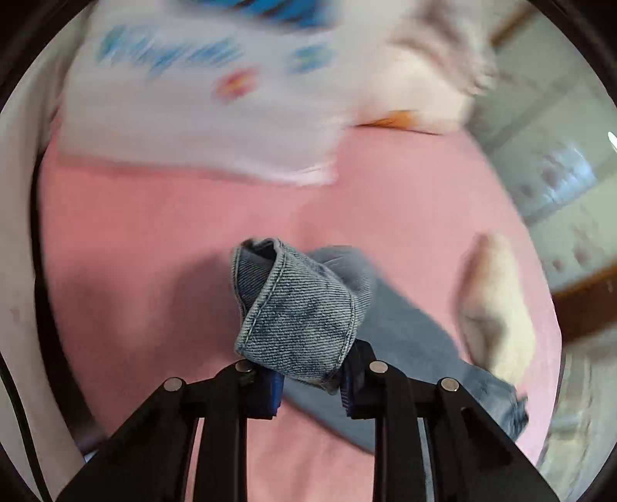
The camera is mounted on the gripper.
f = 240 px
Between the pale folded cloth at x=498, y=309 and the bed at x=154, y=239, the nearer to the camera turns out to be the bed.
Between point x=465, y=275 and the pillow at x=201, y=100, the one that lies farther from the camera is point x=465, y=275.
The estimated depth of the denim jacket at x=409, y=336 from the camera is 23cm.
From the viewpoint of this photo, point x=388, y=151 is 42cm away.
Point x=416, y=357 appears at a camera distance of 23cm.
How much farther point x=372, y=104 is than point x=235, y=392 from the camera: 27cm.
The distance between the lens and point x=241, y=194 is 24cm.
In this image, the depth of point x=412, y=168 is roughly 44cm.
